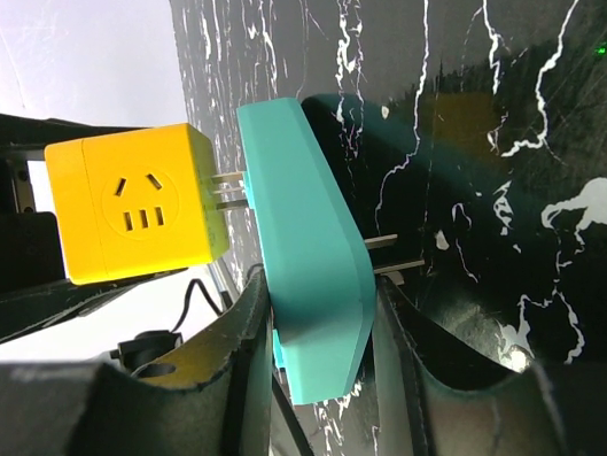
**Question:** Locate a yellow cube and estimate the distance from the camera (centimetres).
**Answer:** (133, 215), 19cm

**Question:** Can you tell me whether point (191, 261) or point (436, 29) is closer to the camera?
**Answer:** Point (436, 29)

